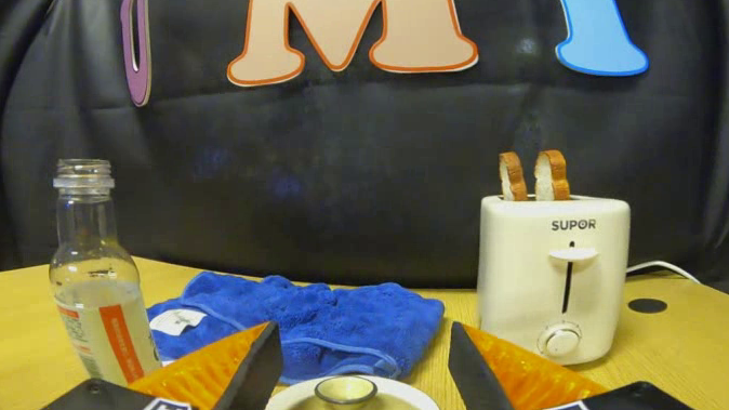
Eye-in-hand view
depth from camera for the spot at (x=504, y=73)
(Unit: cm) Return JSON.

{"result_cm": 42.5}

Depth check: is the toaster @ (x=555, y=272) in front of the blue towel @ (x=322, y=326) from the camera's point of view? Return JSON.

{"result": true}

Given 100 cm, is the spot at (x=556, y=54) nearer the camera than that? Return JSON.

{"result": true}

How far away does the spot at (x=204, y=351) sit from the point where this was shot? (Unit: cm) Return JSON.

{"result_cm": 11.3}

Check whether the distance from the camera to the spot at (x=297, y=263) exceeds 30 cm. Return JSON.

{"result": true}

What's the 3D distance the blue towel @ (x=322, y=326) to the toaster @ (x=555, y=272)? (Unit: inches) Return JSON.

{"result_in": 8.6}

